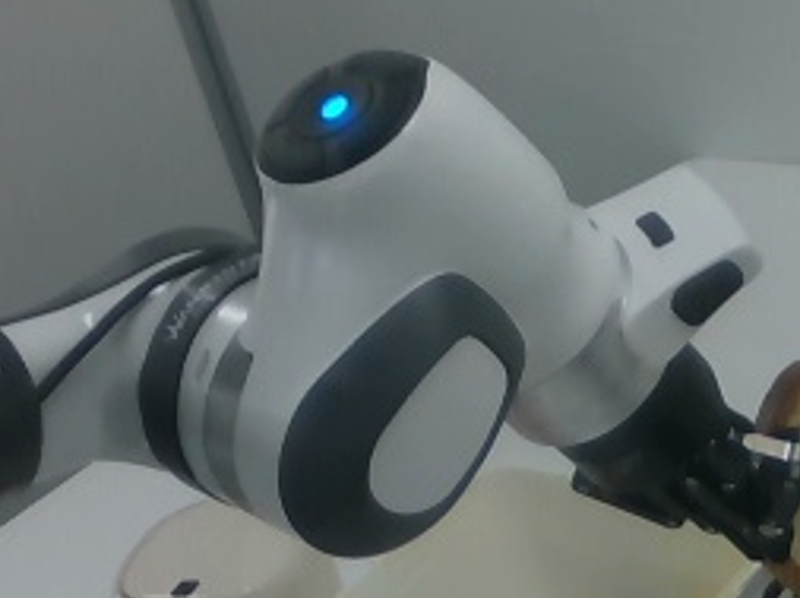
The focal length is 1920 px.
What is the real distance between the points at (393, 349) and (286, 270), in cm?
4.8
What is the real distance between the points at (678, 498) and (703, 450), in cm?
6.2
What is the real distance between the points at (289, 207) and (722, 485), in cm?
27.5
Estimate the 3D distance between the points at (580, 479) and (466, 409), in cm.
21.9
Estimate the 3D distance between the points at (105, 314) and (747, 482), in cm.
31.1
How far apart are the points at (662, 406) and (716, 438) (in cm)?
4.2
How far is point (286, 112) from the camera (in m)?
0.70
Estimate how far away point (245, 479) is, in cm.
70.3
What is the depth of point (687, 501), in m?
0.90
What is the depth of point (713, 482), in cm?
87.4
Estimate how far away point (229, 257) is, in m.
0.76
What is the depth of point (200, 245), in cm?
77.2
